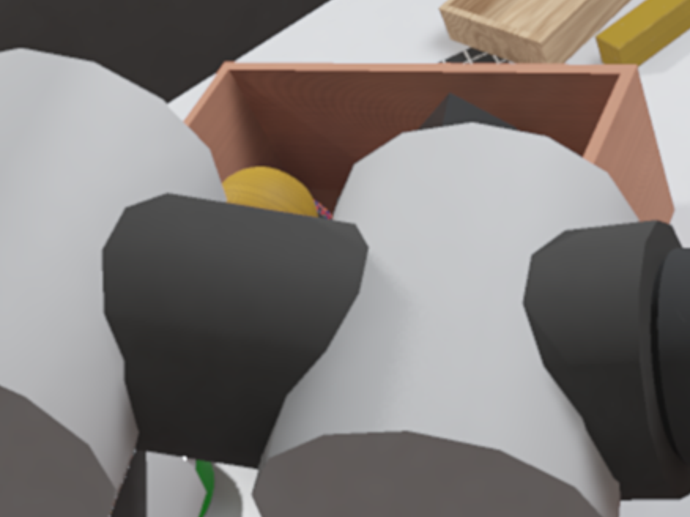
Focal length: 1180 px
distance the surface at (566,339) and the surface at (63,331)
Measure in millimeters. Tell me briefly.
It's about 140mm.
How far does the camera sit from the surface at (63,331) (millimeters)? Tell me briefly.
It's about 333mm away.
How far is the block near (648,27) to the surface at (675,18) (millimeters)? Tell me briefly.
I get 24mm.
Depth estimate for the surface at (500,48), please. Measure in millimeters. Tell me briefly.
Depth: 908mm.
So how far away from us is the block near (648,27) in this picture (millimeters)? Tell me briefly.
Close to 834mm.
Verify: the surface at (566,339) has smaller depth from the camera than the surface at (485,114).
Yep
Tell me the distance from the viewpoint to the surface at (615,48). Measure in millimeters. Tell me briefly.
I'd say 833mm.
How far is the surface at (615,48) away from the surface at (500,48) (millimeters)? Tell me briefly.
It's about 105mm.
